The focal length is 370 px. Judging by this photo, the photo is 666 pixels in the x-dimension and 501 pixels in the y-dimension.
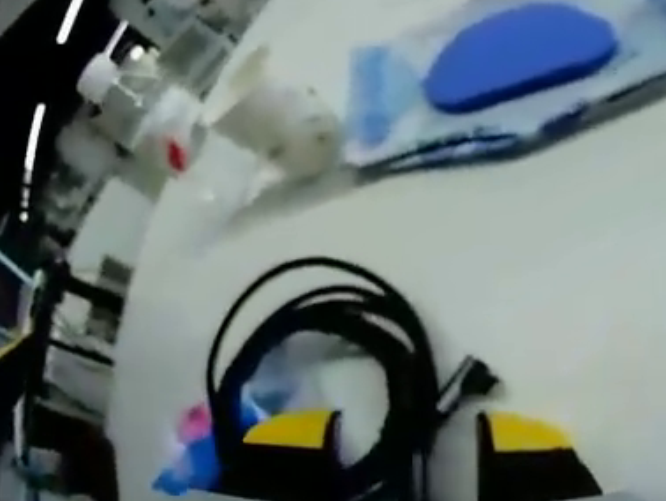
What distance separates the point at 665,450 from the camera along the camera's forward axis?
66 millimetres

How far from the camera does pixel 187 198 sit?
447 mm

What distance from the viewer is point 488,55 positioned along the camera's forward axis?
0.551 ft

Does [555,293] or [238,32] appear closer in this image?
[555,293]

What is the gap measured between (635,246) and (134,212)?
206.6 centimetres

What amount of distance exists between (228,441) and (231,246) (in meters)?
0.18

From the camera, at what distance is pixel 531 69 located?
147 mm

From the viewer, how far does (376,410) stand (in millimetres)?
148

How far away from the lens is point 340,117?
0.874ft

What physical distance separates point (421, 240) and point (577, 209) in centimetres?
7.1

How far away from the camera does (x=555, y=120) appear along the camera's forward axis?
132mm

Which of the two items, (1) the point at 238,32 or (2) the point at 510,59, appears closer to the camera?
(2) the point at 510,59

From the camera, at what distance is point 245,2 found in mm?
2291

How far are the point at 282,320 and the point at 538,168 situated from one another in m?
0.13

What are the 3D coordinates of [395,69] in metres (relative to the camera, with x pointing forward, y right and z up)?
(0.216, 0.036, 0.115)

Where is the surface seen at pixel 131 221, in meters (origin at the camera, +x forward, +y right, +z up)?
(1.768, -1.078, 0.147)

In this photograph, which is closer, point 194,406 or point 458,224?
point 458,224

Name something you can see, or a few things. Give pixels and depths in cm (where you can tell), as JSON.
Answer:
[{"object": "cable coil", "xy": [411, 374]}, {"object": "pouch", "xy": [525, 57], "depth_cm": 15.1}]
